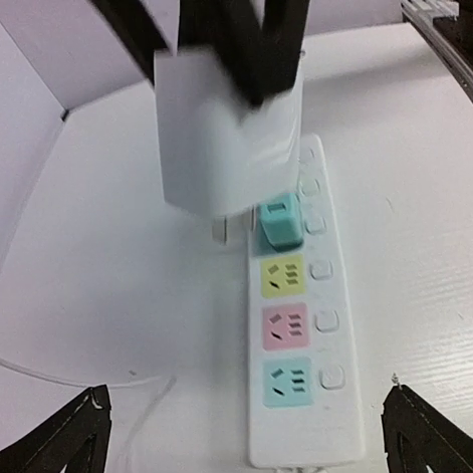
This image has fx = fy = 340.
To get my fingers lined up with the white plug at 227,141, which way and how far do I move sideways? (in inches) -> 0.2 left
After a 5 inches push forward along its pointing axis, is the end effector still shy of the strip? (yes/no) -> no
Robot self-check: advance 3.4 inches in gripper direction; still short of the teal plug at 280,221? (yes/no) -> yes
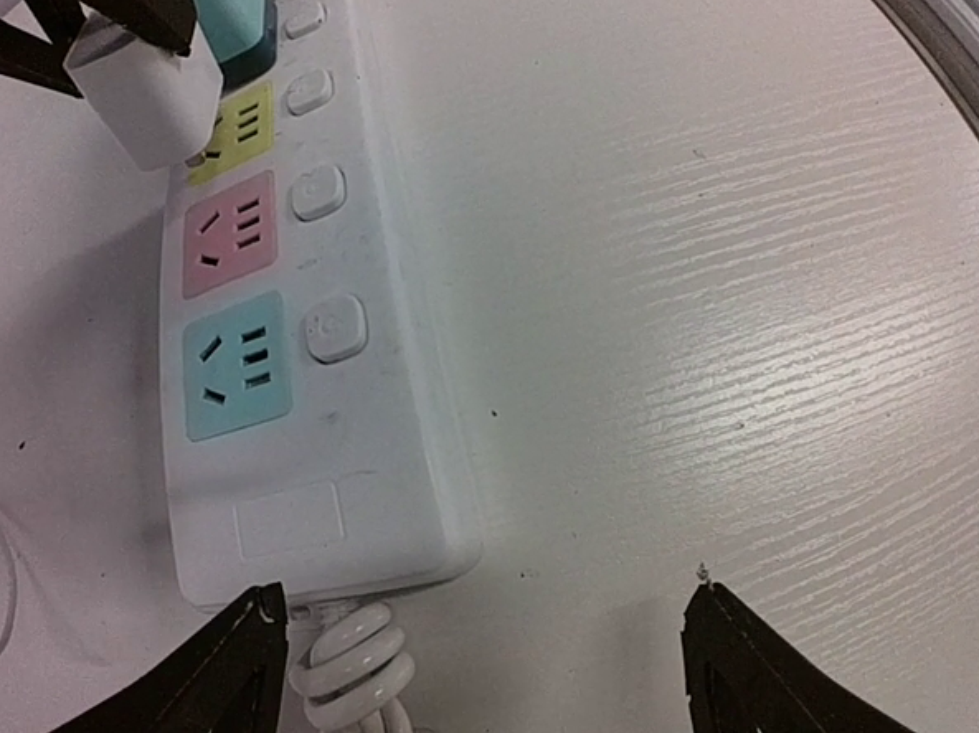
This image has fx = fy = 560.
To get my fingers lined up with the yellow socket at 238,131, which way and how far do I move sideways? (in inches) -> 3.2 left
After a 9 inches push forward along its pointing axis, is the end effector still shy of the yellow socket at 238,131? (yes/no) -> no
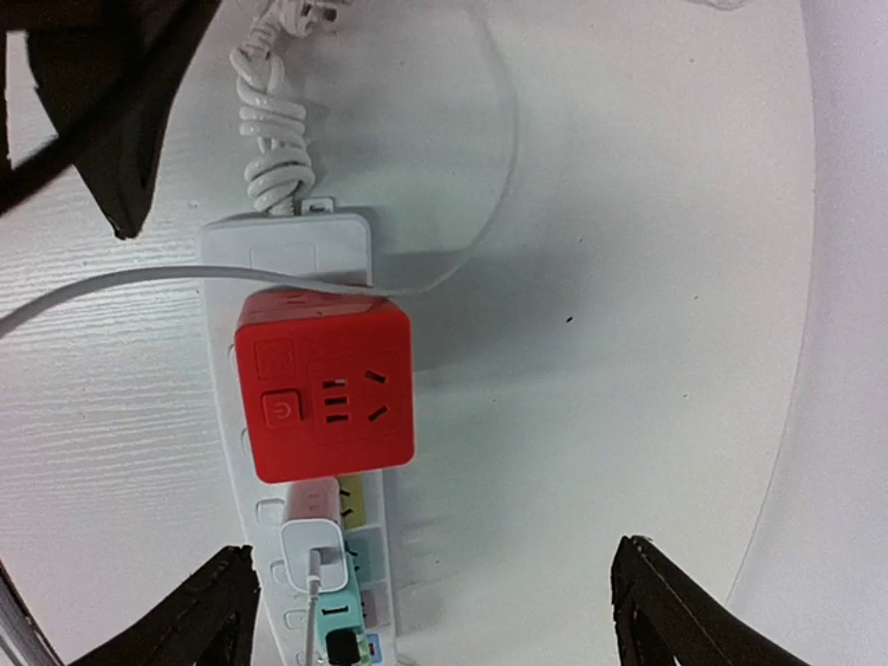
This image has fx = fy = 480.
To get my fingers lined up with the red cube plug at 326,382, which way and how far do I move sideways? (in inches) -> 1.4 left
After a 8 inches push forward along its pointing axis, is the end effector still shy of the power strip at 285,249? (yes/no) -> no
